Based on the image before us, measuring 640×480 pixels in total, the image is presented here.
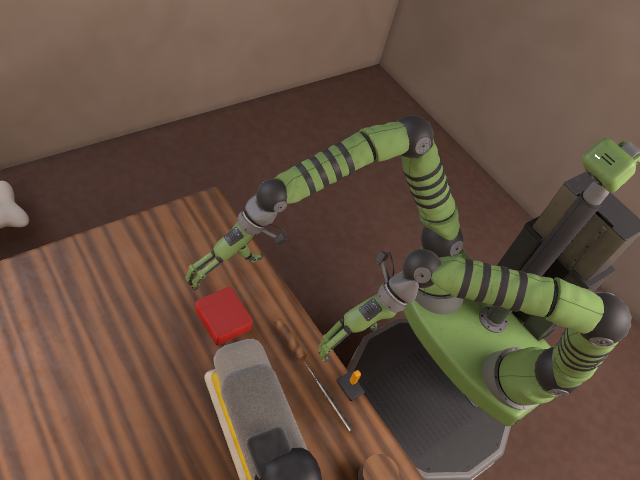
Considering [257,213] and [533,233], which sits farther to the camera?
[533,233]

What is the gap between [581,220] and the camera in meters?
1.431

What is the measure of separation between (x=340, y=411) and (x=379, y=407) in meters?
0.602

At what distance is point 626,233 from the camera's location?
1487 millimetres

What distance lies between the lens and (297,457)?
1.278 meters

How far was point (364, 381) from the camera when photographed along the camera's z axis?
219.3 cm

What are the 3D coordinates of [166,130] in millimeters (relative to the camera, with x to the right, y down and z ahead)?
(-790, -564, 3131)

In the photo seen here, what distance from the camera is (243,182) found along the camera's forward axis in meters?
3.014

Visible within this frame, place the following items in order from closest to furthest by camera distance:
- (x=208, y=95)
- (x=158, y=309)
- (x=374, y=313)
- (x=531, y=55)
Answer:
1. (x=374, y=313)
2. (x=158, y=309)
3. (x=531, y=55)
4. (x=208, y=95)

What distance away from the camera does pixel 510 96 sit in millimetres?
3089

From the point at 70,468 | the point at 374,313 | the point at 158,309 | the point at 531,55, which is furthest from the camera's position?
the point at 531,55

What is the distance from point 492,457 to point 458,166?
1.738m

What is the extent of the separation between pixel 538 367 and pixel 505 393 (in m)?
0.158

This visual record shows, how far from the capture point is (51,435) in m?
1.425

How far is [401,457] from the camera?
1.551 meters

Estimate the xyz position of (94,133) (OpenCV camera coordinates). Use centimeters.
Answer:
(-108.9, -51.4, 293.9)

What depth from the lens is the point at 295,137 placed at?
3282mm

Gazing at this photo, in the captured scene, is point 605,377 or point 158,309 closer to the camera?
point 158,309

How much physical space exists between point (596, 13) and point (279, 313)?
6.309 feet

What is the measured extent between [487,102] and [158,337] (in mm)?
2298

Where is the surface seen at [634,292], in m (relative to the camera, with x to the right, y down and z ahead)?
(1.499, 0.250, 2.899)

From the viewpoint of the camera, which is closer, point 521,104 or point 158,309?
point 158,309

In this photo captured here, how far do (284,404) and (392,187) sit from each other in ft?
6.422
